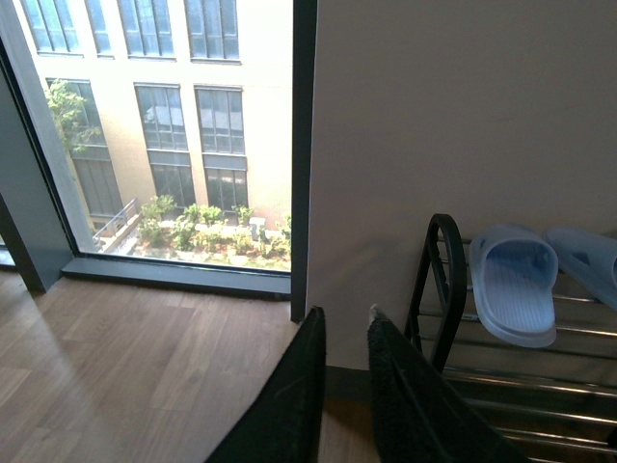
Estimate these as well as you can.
- the depth at the spot at column 477, row 16? (Unit: millimetres) Number only.
= 435
- Tell me by how much the spot at column 280, row 286 is farther from the camera than the spot at column 412, row 117. (Unit: millimetres) Number only.
= 662
- How far does the spot at column 228, row 236 lie from the point of view of this shot? (Unit: millimetres) Number only.
= 1147
- Guess how far the spot at column 281, row 278 is from the lens. (Unit: millimetres) Number only.
= 1199
- How much is the distance from the spot at column 228, row 236 to the spot at column 280, row 286? (Unit: millimetres) Number only.
= 215
